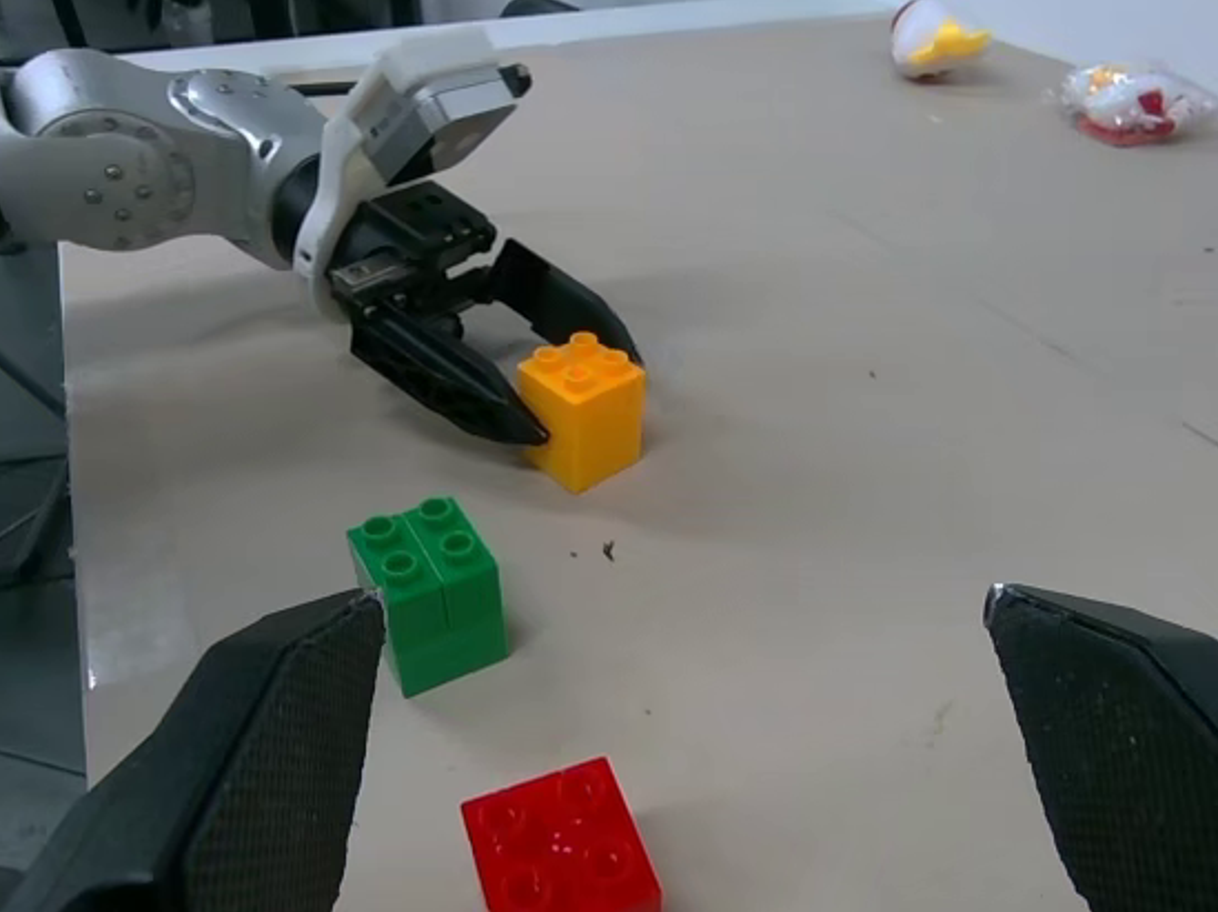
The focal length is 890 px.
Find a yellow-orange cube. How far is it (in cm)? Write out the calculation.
Position in the image: (582, 387)
Opposite edges: (581, 333), (581, 491)
Size in pixels = 491 - 333 = 158 px
Real size ≈ 5.2 cm
Depth = focal length · real size / size in pixels = 890 · 5.2 / 158 = 29.3 cm
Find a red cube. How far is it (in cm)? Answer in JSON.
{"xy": [566, 877], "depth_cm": 15.6}
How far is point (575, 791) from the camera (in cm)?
16.8
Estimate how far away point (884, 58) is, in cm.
72.8
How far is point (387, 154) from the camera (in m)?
0.284
